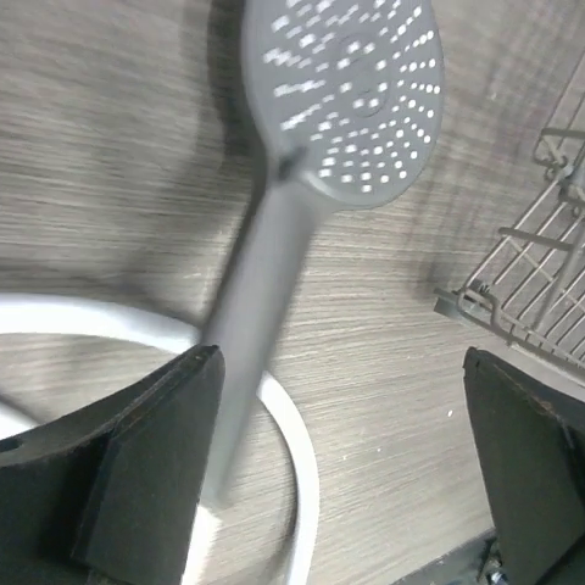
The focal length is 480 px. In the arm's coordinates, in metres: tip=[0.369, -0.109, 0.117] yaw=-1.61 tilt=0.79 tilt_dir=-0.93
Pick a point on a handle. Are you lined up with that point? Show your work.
Handle: pixel (284, 213)
Spot straight below the gripper: (257, 295)
Offset right in the image ≈ 0.019 m
Offset up in the image ≈ 0.029 m
Image right, in the arm's axes = (cos(yaw), sin(yaw)) = (cos(-1.61), sin(-1.61)) = (-0.039, -0.999)
Image up, in the arm's axes = (-sin(yaw), cos(yaw)) = (0.999, -0.039)
Move = offset right × image right + offset up × image up = 0.019 × (-0.039, -0.999) + 0.029 × (0.999, -0.039) = (0.028, -0.020) m
Target = tip + move = (0.369, -0.109) + (0.028, -0.020) = (0.397, -0.129) m
Distance to move = √(0.028² + (-0.020)²) = 0.034 m
Lined up (within 0.02 m)? 0.034 ≥ 0.02, so no
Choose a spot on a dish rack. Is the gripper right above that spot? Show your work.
Dish rack: pixel (570, 323)
Spot straight below the gripper: (257, 295)
Offset right in the image ≈ 0.365 m
Offset up in the image ≈ -0.145 m
Image right, in the arm's axes = (cos(yaw), sin(yaw)) = (cos(-1.61), sin(-1.61)) = (-0.039, -0.999)
Image up, in the arm's axes = (-sin(yaw), cos(yaw)) = (0.999, -0.039)
Move = offset right × image right + offset up × image up = 0.365 × (-0.039, -0.999) + (-0.145) × (0.999, -0.039) = (-0.159, -0.359) m
Target = tip + move = (0.369, -0.109) + (-0.159, -0.359) = (0.210, -0.468) m
Distance to move = √((-0.159)² + (-0.359)²) = 0.393 m
Lined up (within 0.02 m)? 0.393 ≥ 0.02, so no
